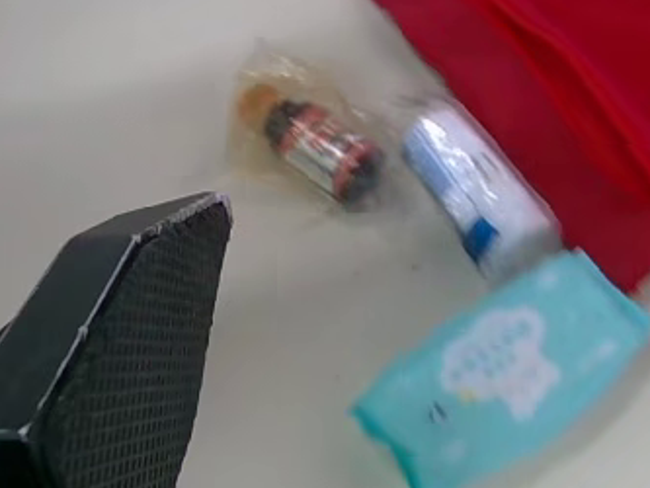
**In this picture, how far from the camera is the spot at pixel (293, 162)?**
The camera is separated from the spot at pixel (293, 162) by 290 mm.

**Estimate how far from the lens the spot at pixel (567, 391) is.**
The spot at pixel (567, 391) appears at a camera distance of 244 mm.

**Is it the spot at pixel (451, 143) or the spot at pixel (168, 387) that's farther from the camera?**
Between the spot at pixel (168, 387) and the spot at pixel (451, 143), the one that lies farther from the camera is the spot at pixel (451, 143).

**The spot at pixel (293, 162) is how far from the spot at pixel (559, 122)?**
The real-world distance between the spot at pixel (559, 122) and the spot at pixel (293, 162) is approximately 112 mm.

